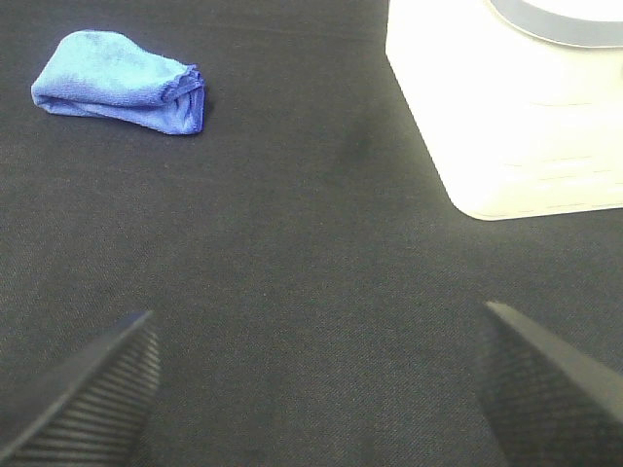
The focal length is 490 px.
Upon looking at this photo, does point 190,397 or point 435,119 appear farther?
point 435,119

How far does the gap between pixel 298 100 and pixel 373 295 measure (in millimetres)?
261

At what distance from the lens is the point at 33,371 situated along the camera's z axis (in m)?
0.349

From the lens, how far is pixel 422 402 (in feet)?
1.129

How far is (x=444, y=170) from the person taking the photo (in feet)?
1.499

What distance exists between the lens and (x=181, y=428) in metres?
0.328

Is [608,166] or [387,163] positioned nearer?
[608,166]

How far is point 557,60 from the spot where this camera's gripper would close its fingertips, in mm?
250

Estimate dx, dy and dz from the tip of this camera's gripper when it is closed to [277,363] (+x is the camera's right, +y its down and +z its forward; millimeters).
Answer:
(-25, 76, 238)

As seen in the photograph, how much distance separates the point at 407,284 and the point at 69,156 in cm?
35.0

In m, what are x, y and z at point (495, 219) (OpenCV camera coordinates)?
(0.166, 0.002, 0.441)

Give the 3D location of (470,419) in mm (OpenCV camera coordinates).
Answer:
(109, 139, 337)

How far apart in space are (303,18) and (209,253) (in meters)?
0.397

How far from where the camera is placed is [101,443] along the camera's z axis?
9.0cm

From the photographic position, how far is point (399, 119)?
539 millimetres

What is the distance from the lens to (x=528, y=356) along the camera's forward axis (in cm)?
9.4

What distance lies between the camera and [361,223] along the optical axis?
1.460ft

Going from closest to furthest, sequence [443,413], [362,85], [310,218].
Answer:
1. [443,413]
2. [310,218]
3. [362,85]

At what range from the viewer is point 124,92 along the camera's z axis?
48.7cm

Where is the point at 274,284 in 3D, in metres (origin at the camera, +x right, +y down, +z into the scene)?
(-0.030, 0.056, 0.401)

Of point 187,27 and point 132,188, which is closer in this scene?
point 132,188

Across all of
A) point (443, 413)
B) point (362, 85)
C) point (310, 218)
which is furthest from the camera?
point (362, 85)

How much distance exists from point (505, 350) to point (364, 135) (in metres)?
0.434

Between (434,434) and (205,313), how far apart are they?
0.614ft

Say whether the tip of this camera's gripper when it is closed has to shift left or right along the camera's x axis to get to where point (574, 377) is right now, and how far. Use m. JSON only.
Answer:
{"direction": "right", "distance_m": 0.044}

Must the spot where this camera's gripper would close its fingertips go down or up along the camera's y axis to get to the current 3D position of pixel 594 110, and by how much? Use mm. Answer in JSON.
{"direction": "up", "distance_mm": 101}

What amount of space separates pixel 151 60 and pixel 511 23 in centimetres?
37.5
